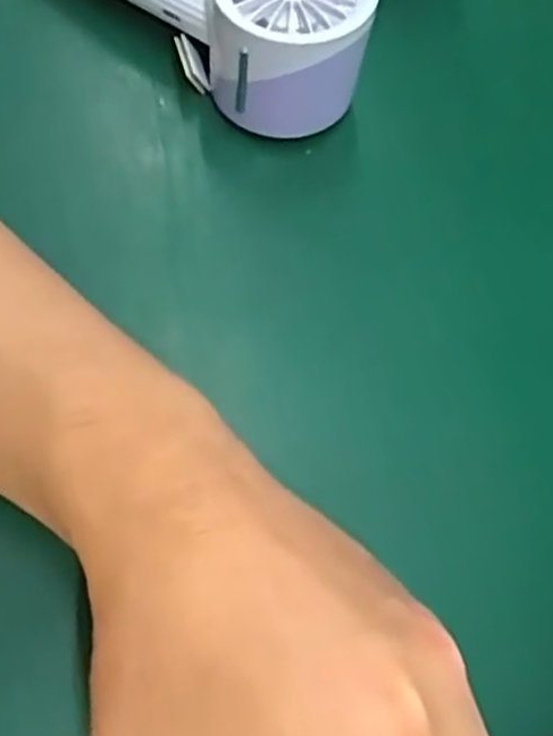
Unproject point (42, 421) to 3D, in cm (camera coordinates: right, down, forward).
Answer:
(-6.3, 1.3, 22.4)

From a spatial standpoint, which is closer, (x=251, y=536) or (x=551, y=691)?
(x=251, y=536)

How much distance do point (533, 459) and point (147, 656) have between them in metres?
0.210

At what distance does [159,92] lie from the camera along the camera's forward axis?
1.123 feet

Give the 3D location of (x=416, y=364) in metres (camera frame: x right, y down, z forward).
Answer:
(0.057, -0.004, 0.360)

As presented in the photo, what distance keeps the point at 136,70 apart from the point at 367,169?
0.108 meters

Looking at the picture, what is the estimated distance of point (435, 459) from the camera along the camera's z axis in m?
0.371

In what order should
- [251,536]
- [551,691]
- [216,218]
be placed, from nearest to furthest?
1. [251,536]
2. [216,218]
3. [551,691]

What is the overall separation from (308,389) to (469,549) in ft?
0.306

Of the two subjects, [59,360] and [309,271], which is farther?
[309,271]

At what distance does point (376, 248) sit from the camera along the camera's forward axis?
0.340 metres

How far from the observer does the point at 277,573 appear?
0.219 meters

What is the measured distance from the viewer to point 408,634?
0.221m

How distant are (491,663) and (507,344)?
126mm

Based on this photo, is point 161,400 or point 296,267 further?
point 296,267

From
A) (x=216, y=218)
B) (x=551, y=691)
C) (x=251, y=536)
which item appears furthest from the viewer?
(x=551, y=691)

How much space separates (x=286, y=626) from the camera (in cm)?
21.0

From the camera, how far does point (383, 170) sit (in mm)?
341

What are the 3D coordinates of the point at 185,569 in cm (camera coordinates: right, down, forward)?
(-2.3, 4.8, 21.8)

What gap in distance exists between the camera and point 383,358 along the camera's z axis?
1.172 feet

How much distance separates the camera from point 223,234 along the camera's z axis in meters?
0.328

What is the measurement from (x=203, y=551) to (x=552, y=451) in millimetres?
201

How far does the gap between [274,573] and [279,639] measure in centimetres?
1.7
